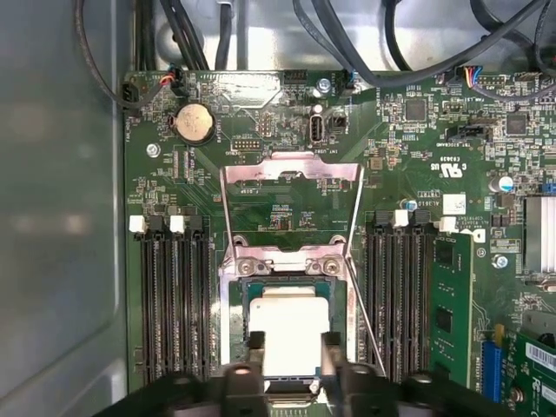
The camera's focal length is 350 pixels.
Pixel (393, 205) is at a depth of 7.6 inches.
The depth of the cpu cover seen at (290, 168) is 7.5 inches.
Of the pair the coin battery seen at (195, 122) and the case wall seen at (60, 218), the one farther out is the coin battery.
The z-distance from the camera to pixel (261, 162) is 7.4 inches.
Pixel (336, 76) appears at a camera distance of 7.5 inches.
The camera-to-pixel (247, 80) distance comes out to 7.5 inches.
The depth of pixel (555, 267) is 7.2 inches.
